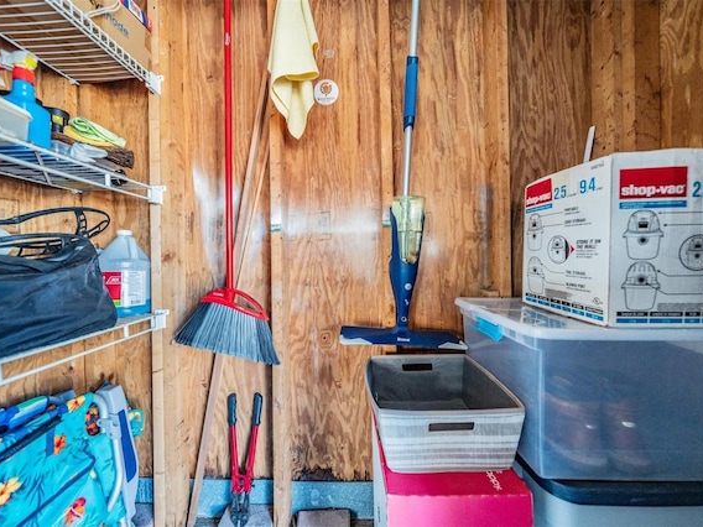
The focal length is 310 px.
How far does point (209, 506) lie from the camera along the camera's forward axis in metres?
1.12

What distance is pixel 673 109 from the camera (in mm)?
940

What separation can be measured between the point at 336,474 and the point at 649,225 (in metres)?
1.19

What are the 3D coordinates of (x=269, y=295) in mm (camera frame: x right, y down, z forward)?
(-314, 118, 1150)

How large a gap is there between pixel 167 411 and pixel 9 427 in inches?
15.1

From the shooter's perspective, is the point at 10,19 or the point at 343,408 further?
the point at 343,408

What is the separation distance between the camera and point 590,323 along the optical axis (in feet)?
2.17

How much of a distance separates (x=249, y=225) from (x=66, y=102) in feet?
2.14

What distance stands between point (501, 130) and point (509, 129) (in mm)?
87

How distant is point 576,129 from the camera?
45.7 inches

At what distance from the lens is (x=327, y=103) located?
3.74 feet

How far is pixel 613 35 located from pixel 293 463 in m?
1.86

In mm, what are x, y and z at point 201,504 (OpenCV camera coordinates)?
(-557, 887, 1115)

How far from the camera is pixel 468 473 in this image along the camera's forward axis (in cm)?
67

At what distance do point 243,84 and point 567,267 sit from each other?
1.20 metres

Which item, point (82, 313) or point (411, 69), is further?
point (411, 69)

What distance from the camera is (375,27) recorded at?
3.73ft

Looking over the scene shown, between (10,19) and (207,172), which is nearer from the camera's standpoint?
(10,19)

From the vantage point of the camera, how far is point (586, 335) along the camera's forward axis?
624 millimetres

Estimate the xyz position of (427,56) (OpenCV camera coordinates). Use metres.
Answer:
(0.28, -0.77, 1.16)

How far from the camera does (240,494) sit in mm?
1077
